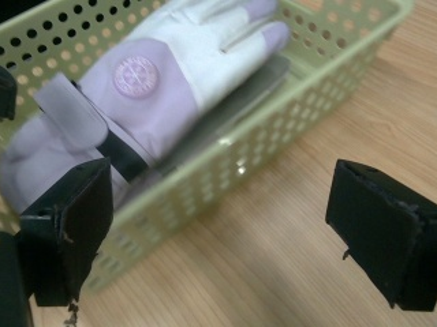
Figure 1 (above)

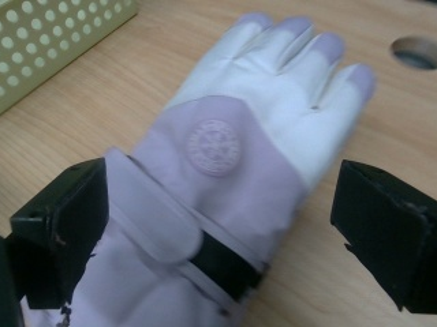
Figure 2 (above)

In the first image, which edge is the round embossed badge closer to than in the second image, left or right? Left.
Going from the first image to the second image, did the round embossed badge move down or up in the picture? Down.
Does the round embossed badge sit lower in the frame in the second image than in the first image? Yes.
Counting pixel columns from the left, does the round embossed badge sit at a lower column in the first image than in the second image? Yes.
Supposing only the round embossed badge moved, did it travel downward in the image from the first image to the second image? Yes.
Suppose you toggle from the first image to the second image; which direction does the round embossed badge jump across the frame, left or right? Right.
